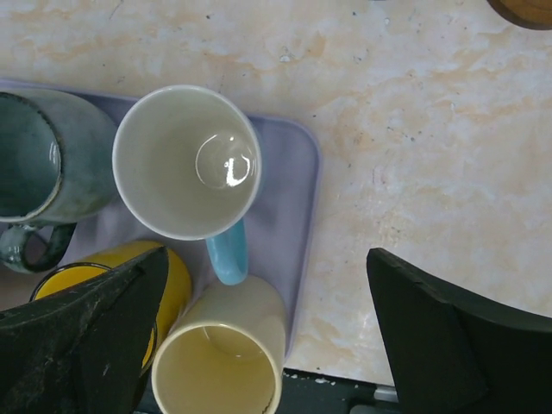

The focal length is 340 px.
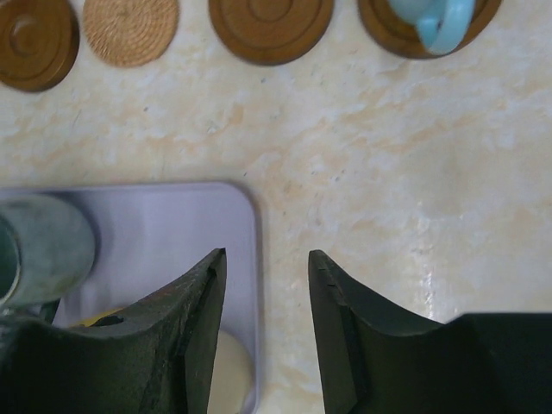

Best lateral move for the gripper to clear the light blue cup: left.
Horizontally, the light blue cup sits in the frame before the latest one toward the left.
